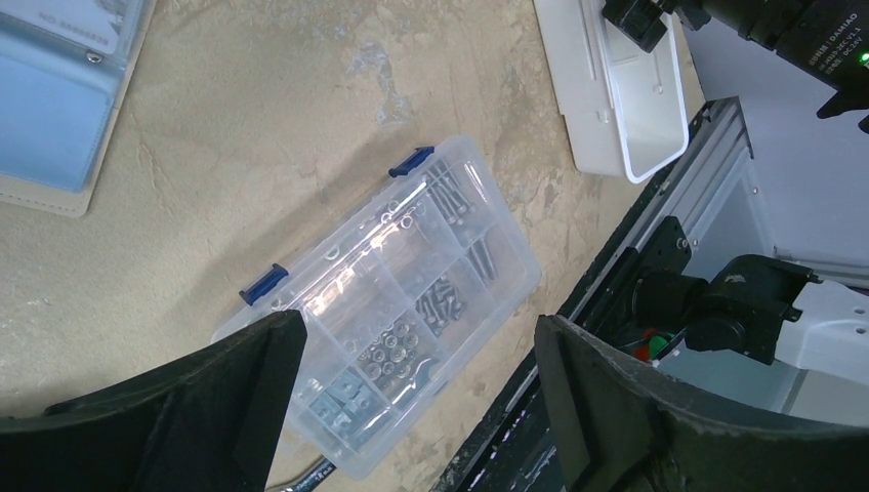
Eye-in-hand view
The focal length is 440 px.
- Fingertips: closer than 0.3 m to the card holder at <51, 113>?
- Yes.
